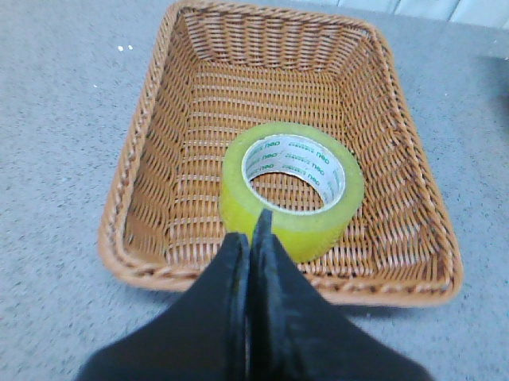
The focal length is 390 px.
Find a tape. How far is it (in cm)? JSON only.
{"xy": [290, 148], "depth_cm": 33.3}
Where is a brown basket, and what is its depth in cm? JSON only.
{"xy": [234, 67], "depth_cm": 46.2}
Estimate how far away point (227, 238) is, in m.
0.114
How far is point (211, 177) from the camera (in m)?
0.352
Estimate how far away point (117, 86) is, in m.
0.429
